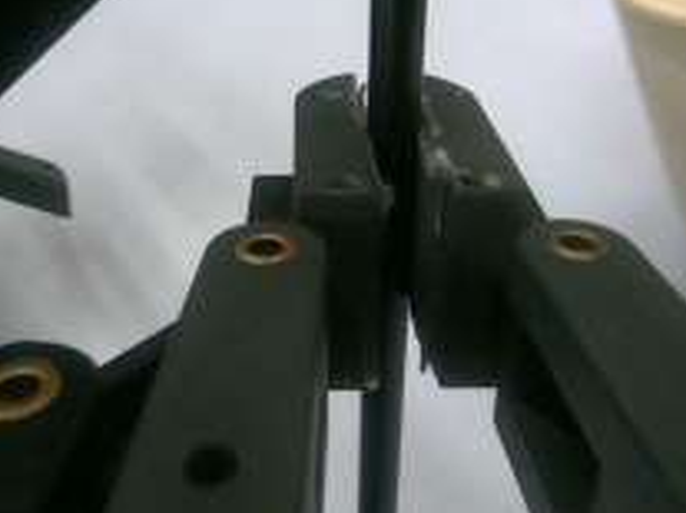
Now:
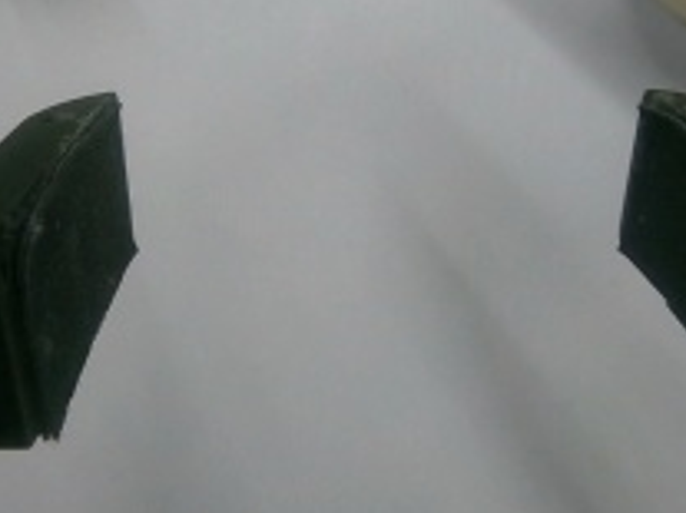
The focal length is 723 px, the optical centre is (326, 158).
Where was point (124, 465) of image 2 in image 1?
out of view
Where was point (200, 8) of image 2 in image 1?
hidden
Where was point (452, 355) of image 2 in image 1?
out of view
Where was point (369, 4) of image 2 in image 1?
hidden
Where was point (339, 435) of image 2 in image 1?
out of view
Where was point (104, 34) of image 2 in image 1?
hidden
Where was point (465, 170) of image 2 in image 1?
hidden
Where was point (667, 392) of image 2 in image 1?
out of view
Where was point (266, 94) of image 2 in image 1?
hidden
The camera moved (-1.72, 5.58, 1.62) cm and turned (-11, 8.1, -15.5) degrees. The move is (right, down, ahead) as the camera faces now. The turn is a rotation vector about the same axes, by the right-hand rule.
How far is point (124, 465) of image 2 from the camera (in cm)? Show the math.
Same point in image 1: out of view, so can't triangulate
Depth ~ 16.9 cm
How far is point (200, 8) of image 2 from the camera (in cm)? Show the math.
Same point in image 1: hidden, so can't triangulate
Depth ~ 24.2 cm
